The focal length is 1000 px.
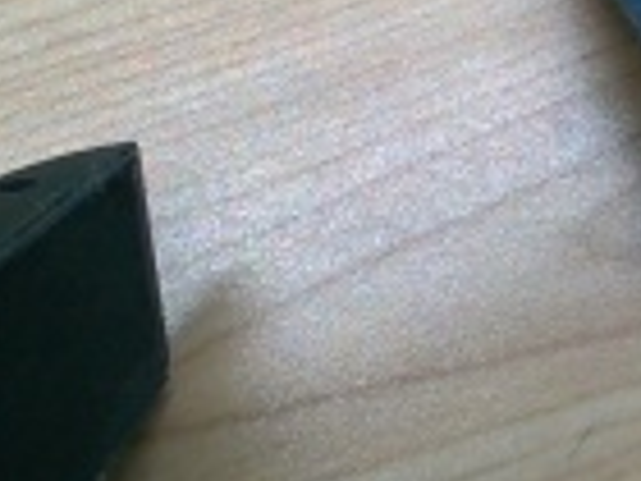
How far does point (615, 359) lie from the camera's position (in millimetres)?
95

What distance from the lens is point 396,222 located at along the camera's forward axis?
0.343ft

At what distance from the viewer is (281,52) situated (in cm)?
11.4

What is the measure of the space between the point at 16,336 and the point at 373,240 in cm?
4.1

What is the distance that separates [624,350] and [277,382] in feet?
0.111

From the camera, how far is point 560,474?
9.3 centimetres

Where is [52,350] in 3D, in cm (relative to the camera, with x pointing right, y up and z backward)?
(-1.8, -0.7, -7.6)

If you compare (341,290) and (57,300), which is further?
(341,290)

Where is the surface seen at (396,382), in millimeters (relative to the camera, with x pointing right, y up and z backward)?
(8, -14, -99)

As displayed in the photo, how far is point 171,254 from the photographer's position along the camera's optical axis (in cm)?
10.8

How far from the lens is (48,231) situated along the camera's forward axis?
7.5 centimetres

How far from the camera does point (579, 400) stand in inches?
3.72

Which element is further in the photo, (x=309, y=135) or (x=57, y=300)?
(x=309, y=135)

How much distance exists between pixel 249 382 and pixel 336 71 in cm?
3.5

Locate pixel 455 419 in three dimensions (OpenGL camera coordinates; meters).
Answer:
(0.013, -0.017, -0.096)

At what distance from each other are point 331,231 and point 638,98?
0.118ft

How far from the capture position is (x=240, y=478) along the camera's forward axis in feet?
0.325

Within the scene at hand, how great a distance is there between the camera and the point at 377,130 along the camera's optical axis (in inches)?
4.27

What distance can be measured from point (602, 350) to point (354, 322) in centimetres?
2.5

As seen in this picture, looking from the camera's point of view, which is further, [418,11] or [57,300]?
[418,11]
